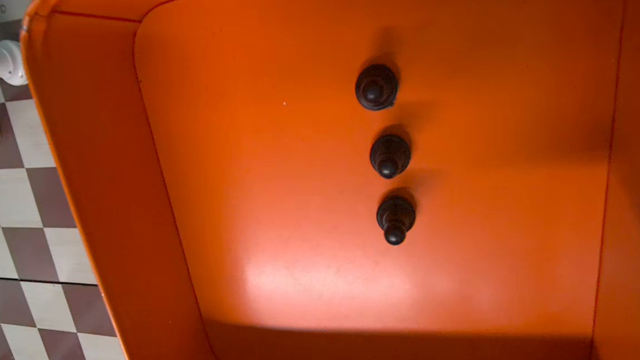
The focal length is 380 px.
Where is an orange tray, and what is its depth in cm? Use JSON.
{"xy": [563, 14], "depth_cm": 12.3}
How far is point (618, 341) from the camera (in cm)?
13.5
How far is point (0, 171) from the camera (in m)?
0.198
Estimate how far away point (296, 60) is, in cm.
15.0
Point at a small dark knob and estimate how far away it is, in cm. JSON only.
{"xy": [378, 81], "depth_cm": 13.4}
